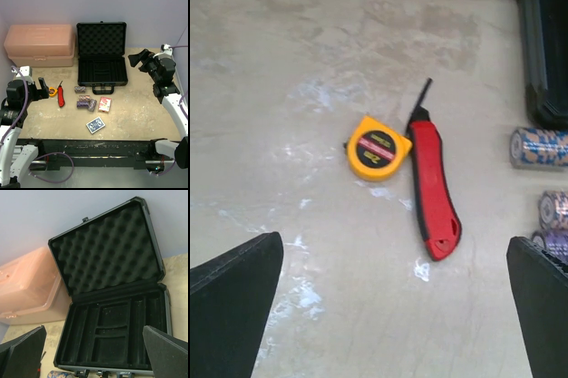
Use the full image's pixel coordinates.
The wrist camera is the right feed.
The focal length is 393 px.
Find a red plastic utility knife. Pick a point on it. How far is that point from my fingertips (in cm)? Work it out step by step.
Where the fingertips would meet: pixel (393, 242), depth ≈ 14.8 cm
Red plastic utility knife: pixel (432, 189), depth ≈ 38.6 cm
Forward = object depth - fingertip depth = 38.6 - 14.8 = 23.8 cm
Right of the fingertips ≈ 2.6 cm
Down from the fingertips ≈ -1.2 cm
Total distance = √(forward² + right² + down²) = √(23.8² + 2.6² + (-1.2)²) = 24.0 cm
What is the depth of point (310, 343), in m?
0.354
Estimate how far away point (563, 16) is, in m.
0.467
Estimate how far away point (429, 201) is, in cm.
38.2
